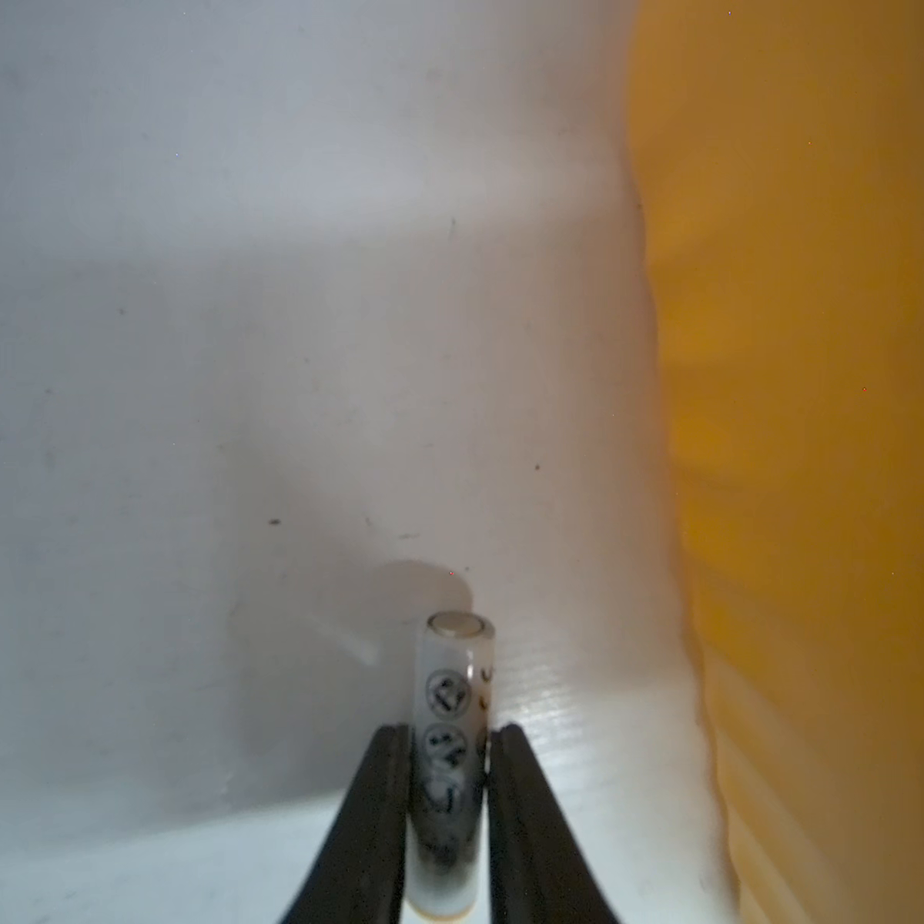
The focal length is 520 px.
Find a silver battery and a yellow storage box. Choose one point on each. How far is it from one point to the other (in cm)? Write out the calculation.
Silver battery: pixel (450, 664), depth ≈ 8.5 cm
Yellow storage box: pixel (841, 480), depth ≈ 4.9 cm
Gap in the image plane ≈ 4.8 cm
Depth gap = 8.5 - 4.9 = 3.6 cm
Straight-line distance = √(gap in the image plane² + depth gap²) = √(4.8² + 3.6²) = 6.0 cm
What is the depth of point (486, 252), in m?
0.09
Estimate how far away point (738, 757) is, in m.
0.09
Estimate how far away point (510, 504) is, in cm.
9.7
